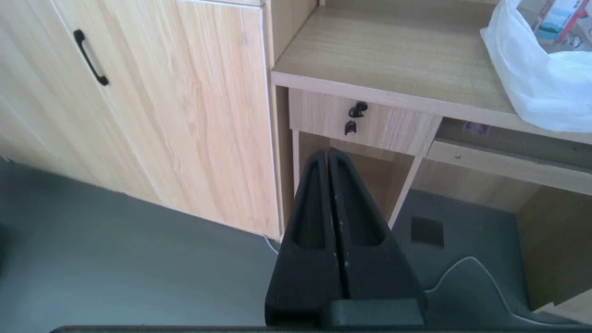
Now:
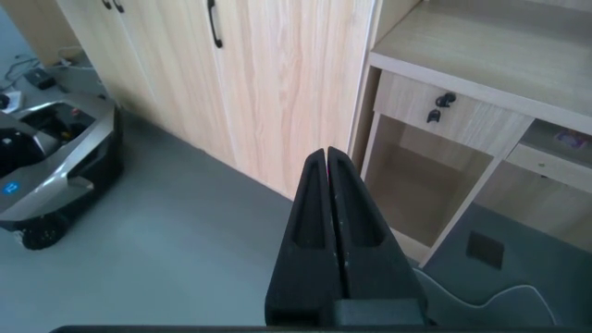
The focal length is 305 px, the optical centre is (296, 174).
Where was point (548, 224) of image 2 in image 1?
[475, 194]
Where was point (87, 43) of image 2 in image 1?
out of view
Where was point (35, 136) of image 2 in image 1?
out of view
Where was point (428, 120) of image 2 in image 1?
[346, 132]
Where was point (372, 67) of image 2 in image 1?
[278, 87]
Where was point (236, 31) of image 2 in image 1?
[119, 65]
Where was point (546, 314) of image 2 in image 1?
[487, 280]
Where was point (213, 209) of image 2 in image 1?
[145, 257]
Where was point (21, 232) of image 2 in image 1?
out of view
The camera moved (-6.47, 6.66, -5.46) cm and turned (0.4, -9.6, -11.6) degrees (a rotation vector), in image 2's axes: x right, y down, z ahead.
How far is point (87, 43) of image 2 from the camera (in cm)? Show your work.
Match in image 1: out of view, so can't triangulate
Depth by eye ≈ 119.6 cm
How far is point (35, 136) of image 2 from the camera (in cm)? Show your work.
Match in image 1: out of view, so can't triangulate
Depth by eye ≈ 103.7 cm
